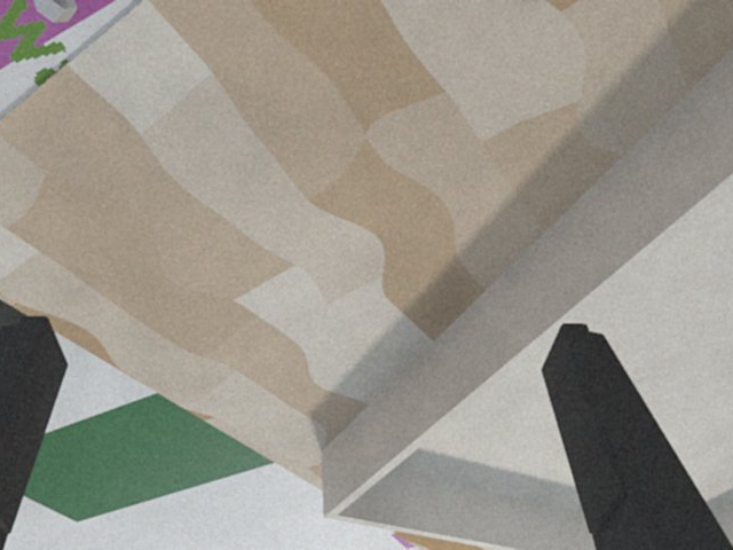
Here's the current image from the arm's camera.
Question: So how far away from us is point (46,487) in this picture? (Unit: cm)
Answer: 25.5 cm.

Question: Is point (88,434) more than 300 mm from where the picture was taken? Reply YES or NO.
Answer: NO.

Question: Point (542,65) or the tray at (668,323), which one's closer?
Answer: Point (542,65).

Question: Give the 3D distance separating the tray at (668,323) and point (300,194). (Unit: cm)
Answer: 12.3 cm.

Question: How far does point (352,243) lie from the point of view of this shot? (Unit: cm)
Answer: 17.0 cm.

